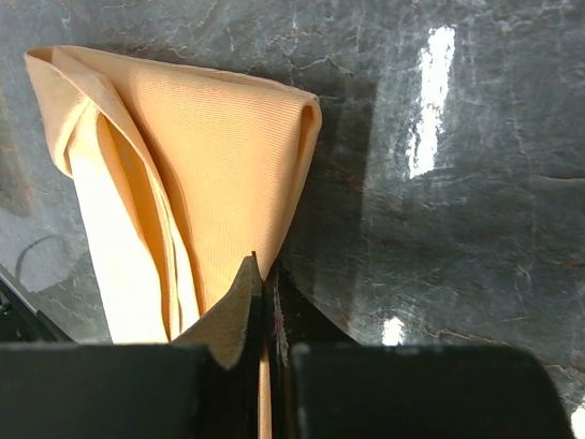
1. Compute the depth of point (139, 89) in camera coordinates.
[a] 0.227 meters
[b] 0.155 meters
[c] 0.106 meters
b
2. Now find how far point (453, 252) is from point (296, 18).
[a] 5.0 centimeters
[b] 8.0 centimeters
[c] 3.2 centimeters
b
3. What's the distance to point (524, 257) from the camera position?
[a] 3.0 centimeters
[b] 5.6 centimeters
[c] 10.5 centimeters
c
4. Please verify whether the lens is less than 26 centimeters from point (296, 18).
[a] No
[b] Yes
b
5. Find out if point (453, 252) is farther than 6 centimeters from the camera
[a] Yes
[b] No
a
